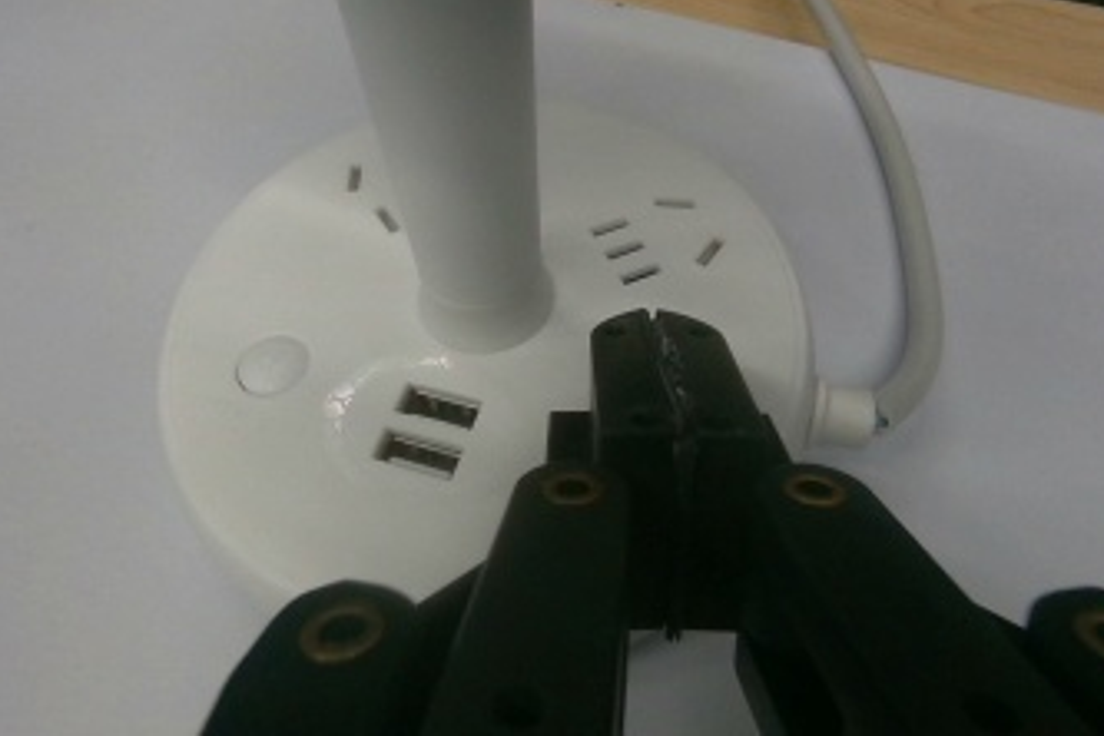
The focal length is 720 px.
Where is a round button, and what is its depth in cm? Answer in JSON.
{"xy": [273, 366], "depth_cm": 12.2}
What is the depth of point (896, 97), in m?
0.209
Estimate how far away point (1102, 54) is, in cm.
25.2
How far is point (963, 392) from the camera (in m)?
0.155
